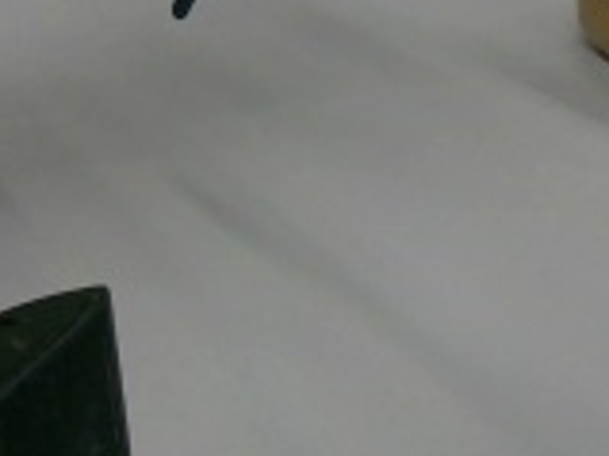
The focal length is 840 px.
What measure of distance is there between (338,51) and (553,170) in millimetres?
114

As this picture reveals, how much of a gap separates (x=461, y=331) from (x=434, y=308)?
11mm

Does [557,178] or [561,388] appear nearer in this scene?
[561,388]

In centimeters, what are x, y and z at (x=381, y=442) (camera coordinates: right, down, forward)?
(1.8, 4.9, 18.9)

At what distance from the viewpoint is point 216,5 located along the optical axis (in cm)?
38.1

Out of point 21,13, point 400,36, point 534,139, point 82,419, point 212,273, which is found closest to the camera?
point 82,419

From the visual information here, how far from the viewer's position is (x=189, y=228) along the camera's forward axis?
0.26 meters

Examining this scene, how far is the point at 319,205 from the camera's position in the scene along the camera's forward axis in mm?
260

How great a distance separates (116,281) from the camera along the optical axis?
0.818 ft

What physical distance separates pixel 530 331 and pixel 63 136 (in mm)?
187

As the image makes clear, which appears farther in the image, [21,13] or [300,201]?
[21,13]

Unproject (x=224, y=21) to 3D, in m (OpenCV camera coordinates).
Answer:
(-0.032, -0.087, 0.369)

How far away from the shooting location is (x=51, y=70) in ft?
1.17

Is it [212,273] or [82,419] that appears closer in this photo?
[82,419]

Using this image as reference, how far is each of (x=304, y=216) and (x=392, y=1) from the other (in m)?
0.14

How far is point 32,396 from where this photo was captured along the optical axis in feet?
0.25

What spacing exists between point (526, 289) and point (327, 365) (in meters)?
0.06

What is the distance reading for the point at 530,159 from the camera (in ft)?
0.86

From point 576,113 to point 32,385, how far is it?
0.782 feet

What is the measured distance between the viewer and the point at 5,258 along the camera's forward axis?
0.873 ft

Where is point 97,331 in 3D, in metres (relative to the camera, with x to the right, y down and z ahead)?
(-0.020, 0.010, 0.087)

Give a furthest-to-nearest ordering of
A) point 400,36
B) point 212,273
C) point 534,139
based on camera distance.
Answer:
point 400,36, point 534,139, point 212,273

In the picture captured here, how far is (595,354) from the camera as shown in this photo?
196mm
